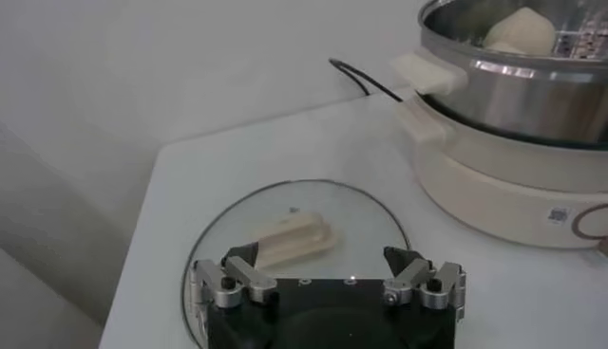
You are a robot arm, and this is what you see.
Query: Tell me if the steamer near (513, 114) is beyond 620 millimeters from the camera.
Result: No.
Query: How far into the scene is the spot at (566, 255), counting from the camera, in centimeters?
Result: The camera is 34.4 centimeters from the spot at (566, 255).
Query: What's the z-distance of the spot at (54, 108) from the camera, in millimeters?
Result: Maybe 559 millimeters.
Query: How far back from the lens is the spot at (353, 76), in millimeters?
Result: About 651 millimeters.
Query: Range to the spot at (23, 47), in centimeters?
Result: It's 49.7 centimeters away.
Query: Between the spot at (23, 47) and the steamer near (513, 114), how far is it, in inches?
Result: Approximately 27.3 inches.
